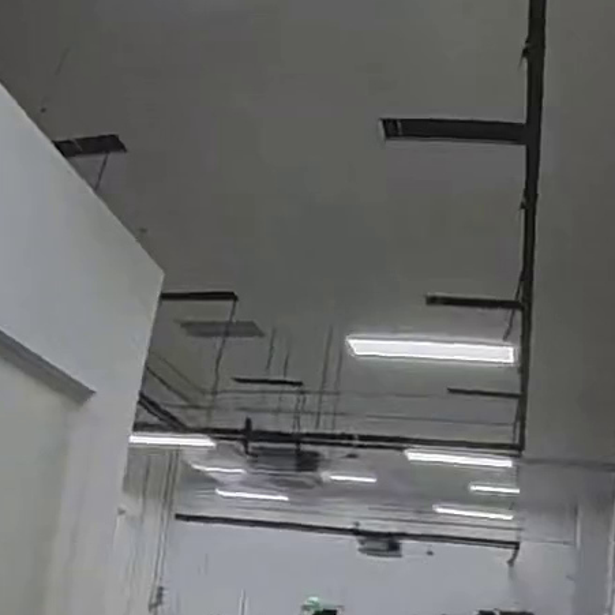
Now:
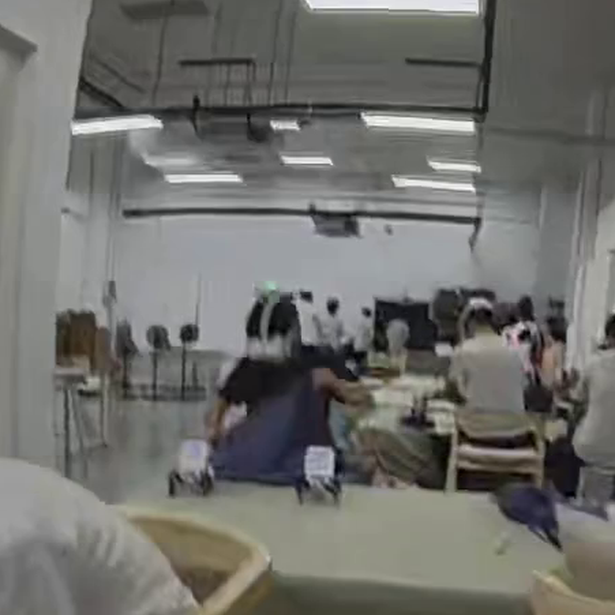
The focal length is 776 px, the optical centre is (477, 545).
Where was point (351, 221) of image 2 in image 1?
[393, 542]
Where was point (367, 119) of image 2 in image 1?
[410, 453]
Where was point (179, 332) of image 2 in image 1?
out of view
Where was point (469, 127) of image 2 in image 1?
[507, 462]
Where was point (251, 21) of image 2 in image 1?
[303, 347]
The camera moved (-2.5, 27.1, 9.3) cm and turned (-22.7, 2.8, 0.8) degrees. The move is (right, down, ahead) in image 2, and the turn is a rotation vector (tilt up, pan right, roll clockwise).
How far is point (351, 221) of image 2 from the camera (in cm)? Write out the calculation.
Match in image 1: (393, 542)
Lens distortion: too large to triangulate
Estimated depth: about 706.2 cm
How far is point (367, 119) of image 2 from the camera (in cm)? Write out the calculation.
Match in image 1: (410, 453)
Lens distortion: too large to triangulate
Estimated depth: about 671.1 cm
